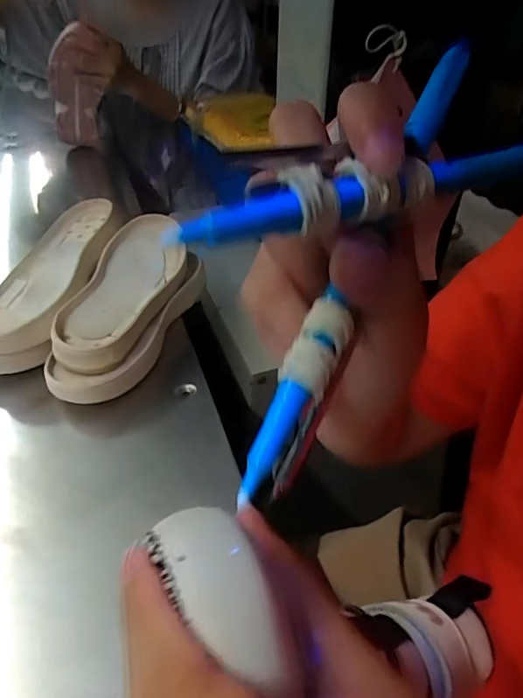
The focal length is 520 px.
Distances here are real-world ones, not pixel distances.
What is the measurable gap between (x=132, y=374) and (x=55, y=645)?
9.03 inches

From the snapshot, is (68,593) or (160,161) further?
(160,161)

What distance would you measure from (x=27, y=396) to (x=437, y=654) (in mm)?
433

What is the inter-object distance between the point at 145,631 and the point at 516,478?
252mm

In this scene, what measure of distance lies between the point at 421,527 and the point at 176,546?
0.42 m

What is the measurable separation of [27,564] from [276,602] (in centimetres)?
29.8

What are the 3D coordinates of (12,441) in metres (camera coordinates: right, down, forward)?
(-0.217, 0.080, 0.452)

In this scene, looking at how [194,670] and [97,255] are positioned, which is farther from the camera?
[97,255]

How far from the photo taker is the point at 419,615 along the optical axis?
0.23 m

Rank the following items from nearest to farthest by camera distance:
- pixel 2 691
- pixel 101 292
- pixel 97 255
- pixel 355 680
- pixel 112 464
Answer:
1. pixel 355 680
2. pixel 2 691
3. pixel 112 464
4. pixel 101 292
5. pixel 97 255

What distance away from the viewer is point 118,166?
3.078ft

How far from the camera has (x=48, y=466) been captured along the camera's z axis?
430 millimetres

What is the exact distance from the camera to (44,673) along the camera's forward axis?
1.034ft

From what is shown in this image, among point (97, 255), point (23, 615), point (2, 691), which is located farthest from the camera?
point (97, 255)

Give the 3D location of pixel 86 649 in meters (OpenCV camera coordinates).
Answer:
(-0.110, 0.188, 0.325)

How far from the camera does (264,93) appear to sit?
0.69 metres

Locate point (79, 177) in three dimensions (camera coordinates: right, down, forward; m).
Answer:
(-0.330, -0.309, 0.938)

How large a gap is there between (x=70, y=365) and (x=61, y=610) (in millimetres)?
209

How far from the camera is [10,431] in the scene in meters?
0.46

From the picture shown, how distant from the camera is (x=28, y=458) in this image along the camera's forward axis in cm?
43.7

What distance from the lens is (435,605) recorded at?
0.24 metres

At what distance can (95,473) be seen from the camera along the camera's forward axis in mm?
429
